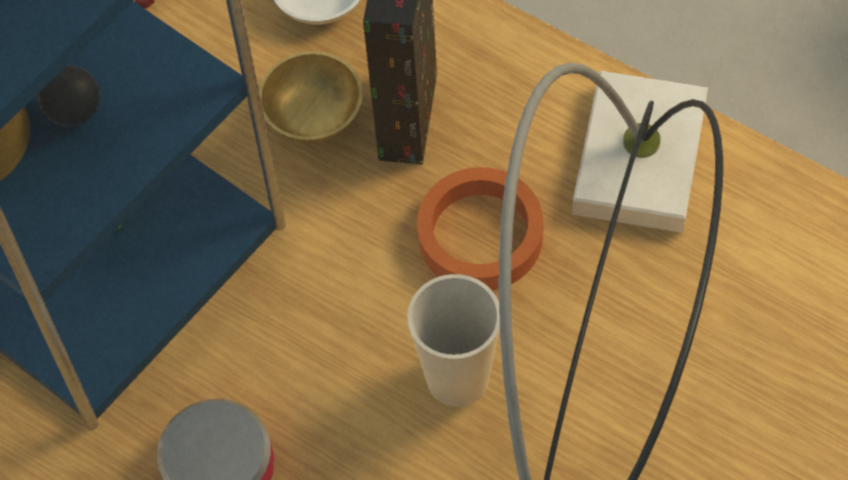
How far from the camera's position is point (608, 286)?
62.18 inches

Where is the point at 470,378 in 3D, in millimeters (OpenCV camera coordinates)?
(34, 102, 1480)

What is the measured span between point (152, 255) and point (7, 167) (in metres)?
0.220

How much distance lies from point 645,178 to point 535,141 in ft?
0.341

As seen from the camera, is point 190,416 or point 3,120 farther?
point 190,416

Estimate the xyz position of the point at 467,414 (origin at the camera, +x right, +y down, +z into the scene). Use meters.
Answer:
(0.033, 0.133, 1.532)

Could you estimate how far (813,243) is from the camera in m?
1.591

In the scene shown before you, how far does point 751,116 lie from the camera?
274.1 centimetres

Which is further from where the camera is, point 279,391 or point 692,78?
point 692,78

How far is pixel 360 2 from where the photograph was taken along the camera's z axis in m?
1.719

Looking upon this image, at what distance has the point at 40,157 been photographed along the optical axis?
4.615ft

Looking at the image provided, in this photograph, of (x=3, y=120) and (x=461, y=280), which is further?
(x=461, y=280)

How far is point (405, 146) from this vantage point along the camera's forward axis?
1616 mm

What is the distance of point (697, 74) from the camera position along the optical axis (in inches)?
109.33

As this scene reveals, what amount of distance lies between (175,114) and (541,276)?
0.337 metres

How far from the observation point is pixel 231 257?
1588mm

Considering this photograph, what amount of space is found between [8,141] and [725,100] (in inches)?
60.97
